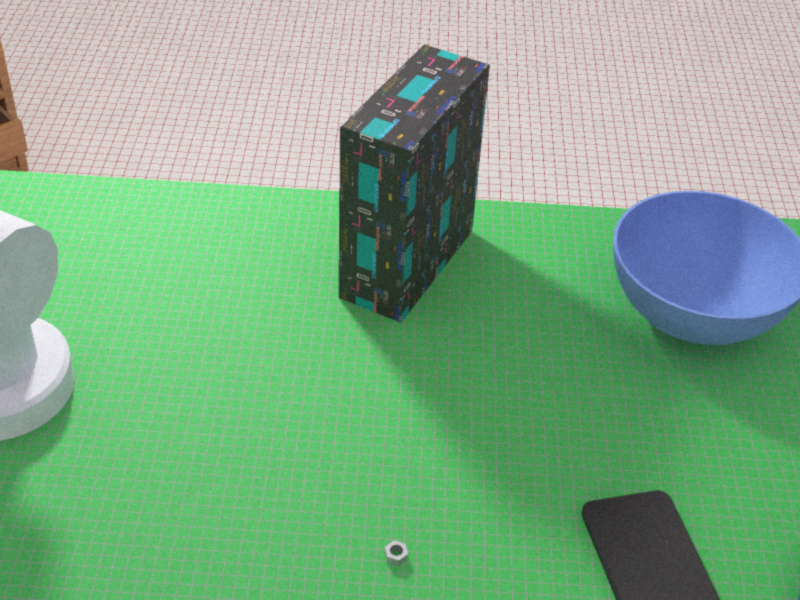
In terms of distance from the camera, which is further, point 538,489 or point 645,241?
point 645,241

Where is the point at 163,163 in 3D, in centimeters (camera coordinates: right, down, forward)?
(-49.3, -28.4, 246.8)

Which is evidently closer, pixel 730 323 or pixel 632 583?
pixel 632 583

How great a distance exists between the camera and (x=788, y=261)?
111.0 centimetres

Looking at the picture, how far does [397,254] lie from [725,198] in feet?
1.097

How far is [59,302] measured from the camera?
1105mm

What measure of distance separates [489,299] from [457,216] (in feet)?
0.283

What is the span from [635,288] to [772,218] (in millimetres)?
174

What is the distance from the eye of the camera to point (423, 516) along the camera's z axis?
0.943 m

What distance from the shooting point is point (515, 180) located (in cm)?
247.5

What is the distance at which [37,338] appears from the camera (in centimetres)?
102.1

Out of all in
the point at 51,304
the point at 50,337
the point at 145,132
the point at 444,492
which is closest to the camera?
the point at 444,492

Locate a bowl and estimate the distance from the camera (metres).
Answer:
[707,266], 1.162 metres

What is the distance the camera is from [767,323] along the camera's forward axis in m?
1.034

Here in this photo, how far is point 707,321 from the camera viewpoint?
1.023 m

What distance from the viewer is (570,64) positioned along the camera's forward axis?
2.818 metres

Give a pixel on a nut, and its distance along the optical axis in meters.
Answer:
(398,548), 0.915 meters

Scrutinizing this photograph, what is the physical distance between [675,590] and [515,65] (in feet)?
6.771

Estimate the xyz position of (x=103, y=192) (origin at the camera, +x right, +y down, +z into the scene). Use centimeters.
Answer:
(-30.7, -11.1, 122.8)
